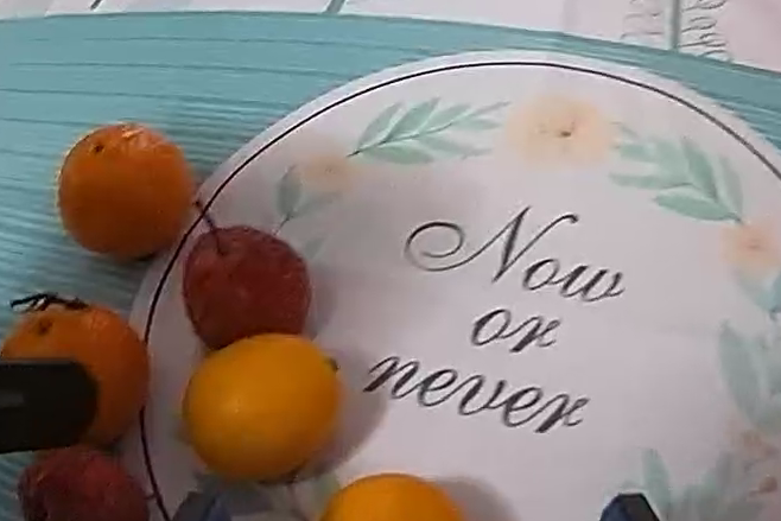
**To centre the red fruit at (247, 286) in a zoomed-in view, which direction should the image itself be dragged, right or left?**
right

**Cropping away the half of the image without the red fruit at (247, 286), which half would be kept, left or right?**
left

